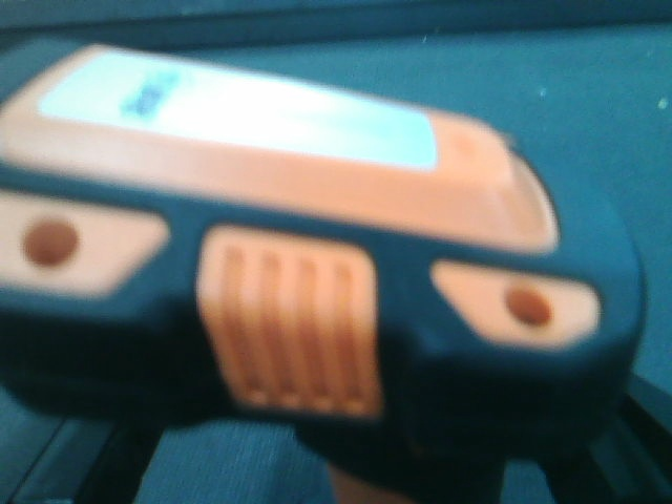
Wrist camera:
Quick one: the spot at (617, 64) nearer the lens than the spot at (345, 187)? no
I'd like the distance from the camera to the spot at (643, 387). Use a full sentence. The spot at (643, 387) appears at a camera distance of 2.9 inches.
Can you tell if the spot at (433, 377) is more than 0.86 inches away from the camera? yes
